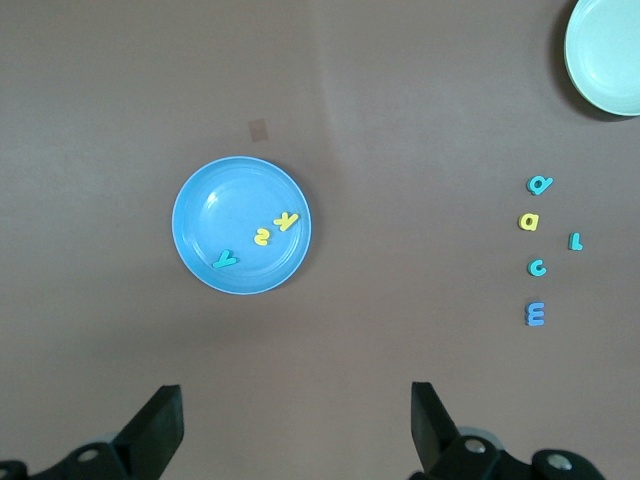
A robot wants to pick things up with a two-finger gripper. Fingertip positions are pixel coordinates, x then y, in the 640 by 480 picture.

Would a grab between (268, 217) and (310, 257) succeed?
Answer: Yes

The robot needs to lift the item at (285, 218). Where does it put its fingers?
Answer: [[252, 227], [313, 229]]

